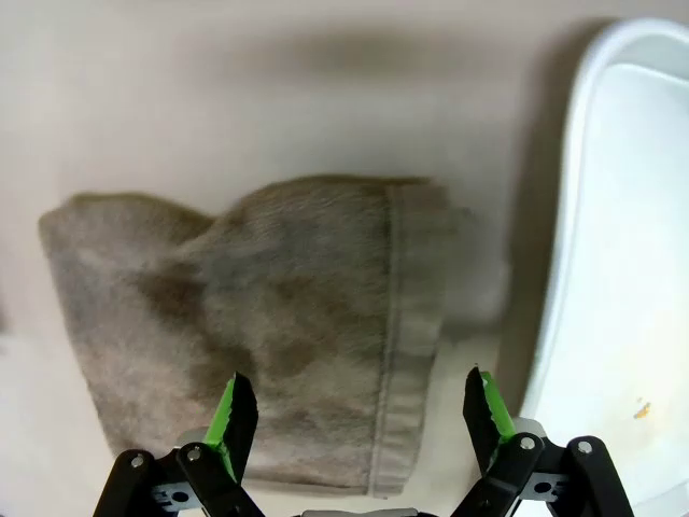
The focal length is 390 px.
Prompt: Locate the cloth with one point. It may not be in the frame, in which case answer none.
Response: (269, 313)

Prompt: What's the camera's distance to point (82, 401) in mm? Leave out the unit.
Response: 186

